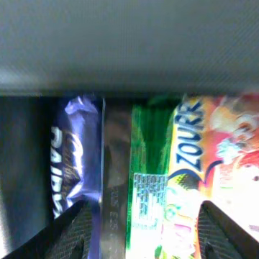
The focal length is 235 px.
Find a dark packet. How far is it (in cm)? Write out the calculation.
Position in the image: (114, 179)
Opposite edges: (104, 178), (128, 179)
Size in the image = √((128 − 104)² + (179 − 178)²) = 24 px
Real size ≈ 1.1 cm
Depth = focal length × real size ÷ size in the image = 235 × 1.1 ÷ 24 = 10.8 cm
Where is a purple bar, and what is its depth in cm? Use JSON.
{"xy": [73, 158], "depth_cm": 10.2}
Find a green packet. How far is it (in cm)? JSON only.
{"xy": [152, 179], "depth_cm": 10.5}
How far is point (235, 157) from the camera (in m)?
0.106
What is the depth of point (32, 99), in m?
0.091
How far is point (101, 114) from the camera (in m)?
0.097
